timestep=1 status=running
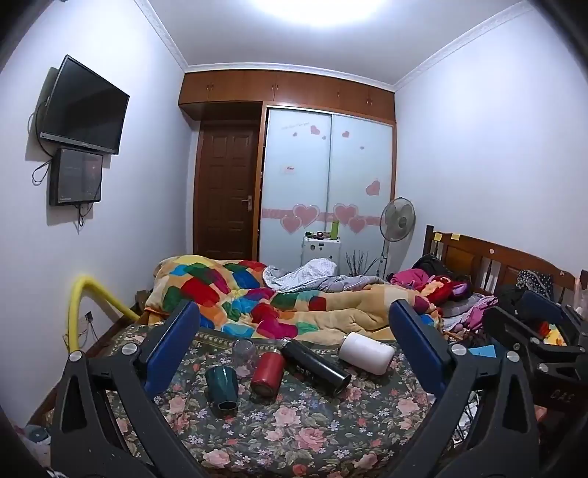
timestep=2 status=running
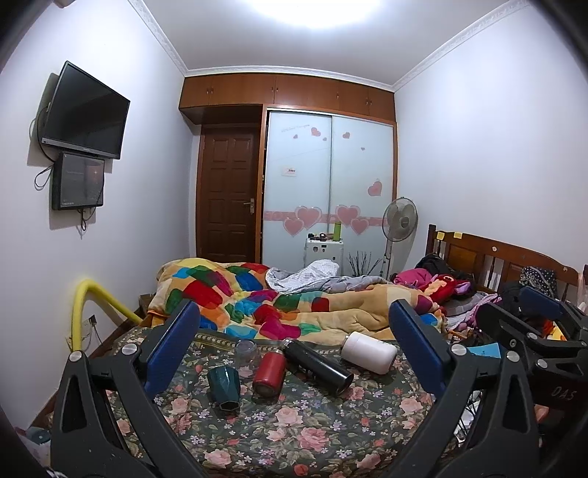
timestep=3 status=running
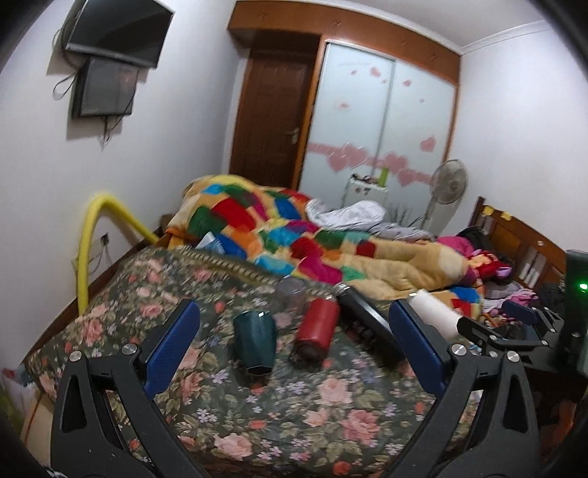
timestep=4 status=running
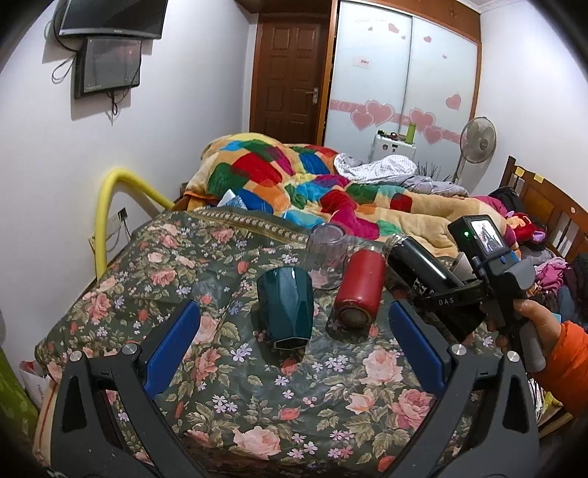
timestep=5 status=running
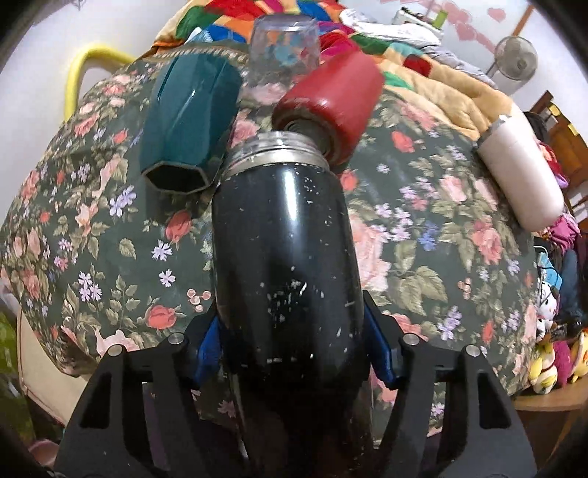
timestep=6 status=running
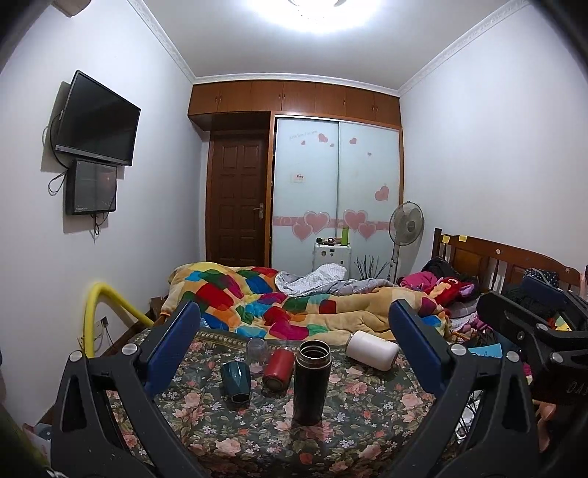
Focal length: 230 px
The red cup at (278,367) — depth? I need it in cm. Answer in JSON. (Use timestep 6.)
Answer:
{"result_cm": 47}
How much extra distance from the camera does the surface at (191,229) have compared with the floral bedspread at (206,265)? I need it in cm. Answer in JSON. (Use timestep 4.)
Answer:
{"result_cm": 20}
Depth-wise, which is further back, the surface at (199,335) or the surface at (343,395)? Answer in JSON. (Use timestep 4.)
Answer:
{"result": "surface at (199,335)"}
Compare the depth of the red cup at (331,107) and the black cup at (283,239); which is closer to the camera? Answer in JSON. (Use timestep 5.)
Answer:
{"result": "black cup"}
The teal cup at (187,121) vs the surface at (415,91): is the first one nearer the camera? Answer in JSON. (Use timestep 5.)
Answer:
{"result": true}
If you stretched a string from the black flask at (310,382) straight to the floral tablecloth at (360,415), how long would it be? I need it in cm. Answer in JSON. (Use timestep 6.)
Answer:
{"result_cm": 19}
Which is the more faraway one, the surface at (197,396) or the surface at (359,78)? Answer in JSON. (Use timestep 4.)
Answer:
{"result": "surface at (359,78)"}
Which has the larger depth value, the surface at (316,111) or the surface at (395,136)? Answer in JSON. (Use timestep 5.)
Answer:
{"result": "surface at (395,136)"}
